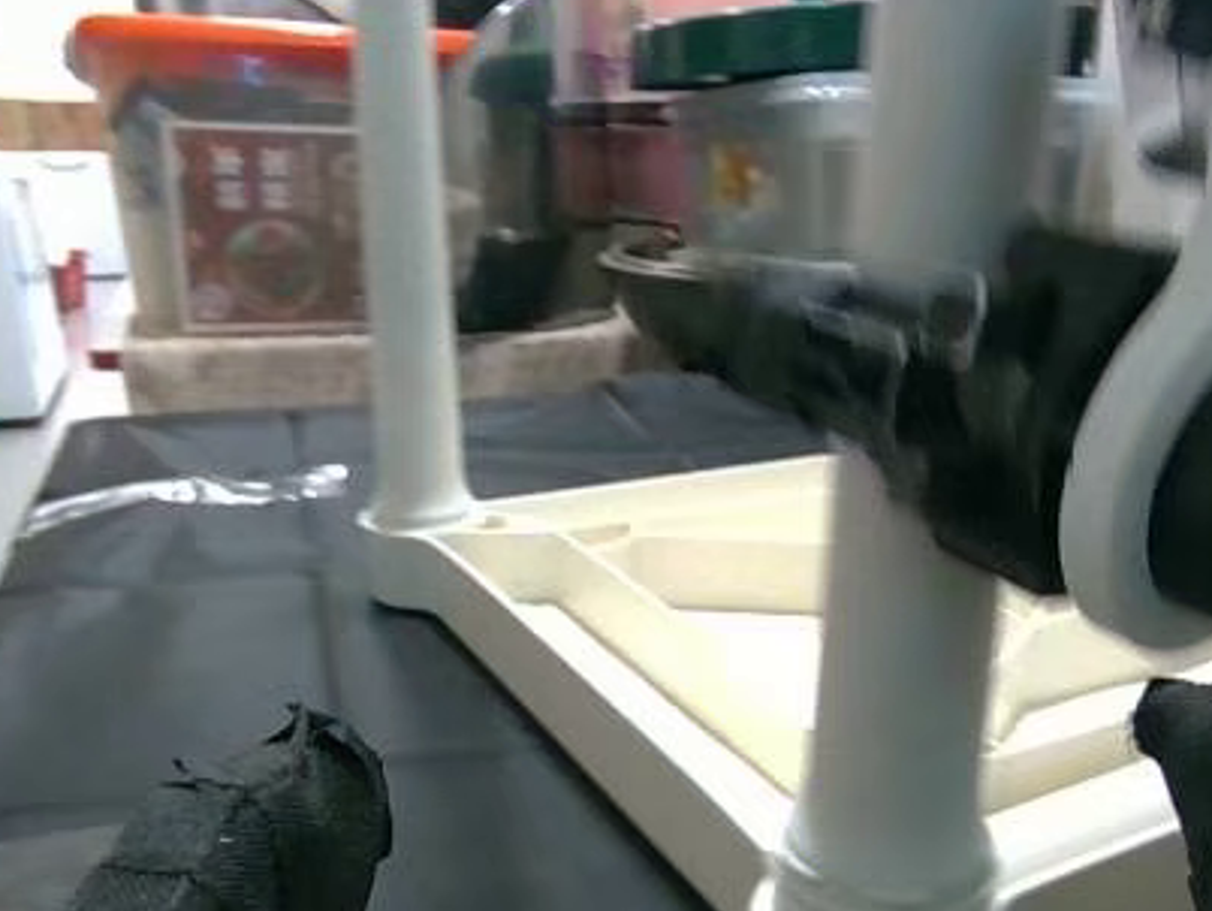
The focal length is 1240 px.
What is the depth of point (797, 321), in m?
0.203
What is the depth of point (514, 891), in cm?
33.7
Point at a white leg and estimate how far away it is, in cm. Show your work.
Location: (420, 496)
Edge pixels: (362, 222), (443, 220)
Apparent size = √((443 − 362)² + (222 − 220)²) = 81 px
True size ≈ 3.2 cm
Distance from the camera = focal length × true size ÷ apparent size = 1240 × 3.2 ÷ 81 = 49.0 cm
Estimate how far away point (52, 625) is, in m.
0.507
